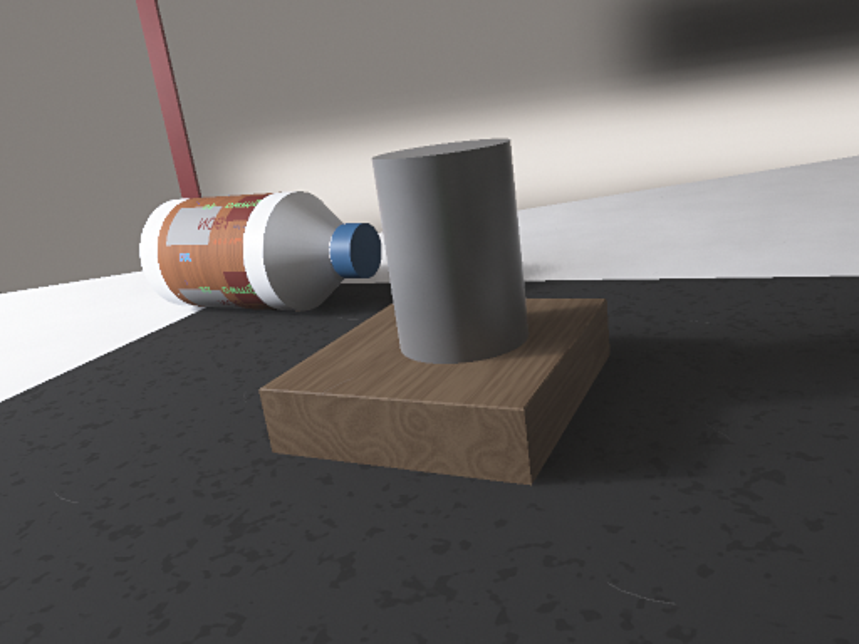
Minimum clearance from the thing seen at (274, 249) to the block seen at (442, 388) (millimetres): 61 millimeters
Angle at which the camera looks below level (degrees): 17 degrees
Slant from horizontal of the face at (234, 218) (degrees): 43 degrees
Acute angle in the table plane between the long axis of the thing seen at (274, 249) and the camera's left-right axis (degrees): 30 degrees
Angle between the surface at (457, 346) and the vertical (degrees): 0 degrees
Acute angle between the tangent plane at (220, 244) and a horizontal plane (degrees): 69 degrees
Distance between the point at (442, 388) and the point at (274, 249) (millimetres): 192 millimeters
